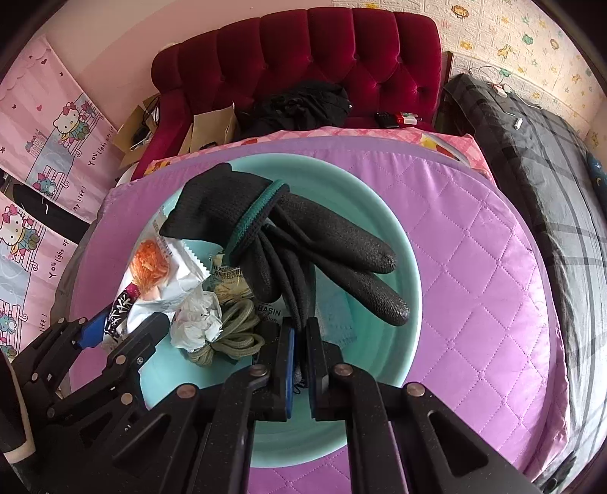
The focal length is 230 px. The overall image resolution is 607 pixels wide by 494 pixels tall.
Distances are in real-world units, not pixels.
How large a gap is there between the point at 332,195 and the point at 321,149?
0.166 meters

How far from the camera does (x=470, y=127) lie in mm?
690

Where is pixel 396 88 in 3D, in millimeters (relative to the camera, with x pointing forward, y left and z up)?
(696, -397, 718)

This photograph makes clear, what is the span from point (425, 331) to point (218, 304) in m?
0.212

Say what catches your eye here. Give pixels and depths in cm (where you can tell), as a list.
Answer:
- small clear packet (228, 281)
- grey plaid blanket (539, 160)
- purple quilted cover (474, 266): 22.0 cm
- crumpled white wrapper (197, 319): 19.8 cm

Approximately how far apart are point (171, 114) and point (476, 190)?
112.8cm

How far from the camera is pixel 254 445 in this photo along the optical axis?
0.446ft

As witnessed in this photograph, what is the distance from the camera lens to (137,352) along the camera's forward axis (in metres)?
0.104

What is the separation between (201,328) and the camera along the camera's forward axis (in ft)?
0.646

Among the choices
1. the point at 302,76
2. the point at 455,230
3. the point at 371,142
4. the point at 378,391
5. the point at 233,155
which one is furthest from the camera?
the point at 302,76

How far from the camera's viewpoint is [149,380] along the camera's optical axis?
0.162 metres

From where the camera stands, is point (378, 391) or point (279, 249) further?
point (279, 249)

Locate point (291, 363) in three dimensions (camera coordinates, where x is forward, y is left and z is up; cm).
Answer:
(8.4, 0.3, -3.8)

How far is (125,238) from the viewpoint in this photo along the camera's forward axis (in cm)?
32.7

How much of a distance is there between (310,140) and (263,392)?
0.357 meters

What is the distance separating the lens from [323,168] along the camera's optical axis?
0.190 meters

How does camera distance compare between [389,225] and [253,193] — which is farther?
[389,225]

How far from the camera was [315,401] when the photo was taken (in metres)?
0.067
